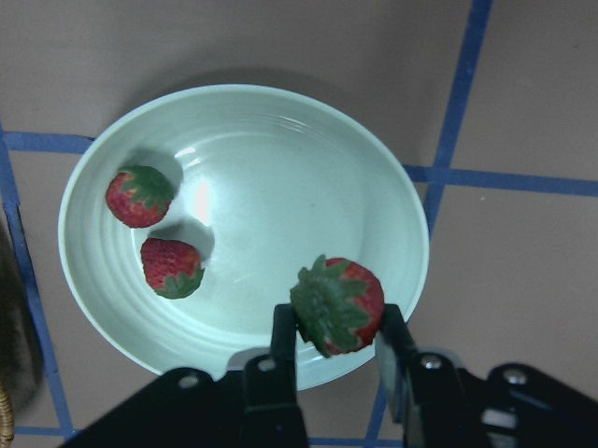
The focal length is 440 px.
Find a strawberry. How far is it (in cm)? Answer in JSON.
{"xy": [337, 298], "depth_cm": 13.6}
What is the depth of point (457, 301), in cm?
28.8
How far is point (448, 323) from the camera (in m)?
0.30
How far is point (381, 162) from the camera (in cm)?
21.6
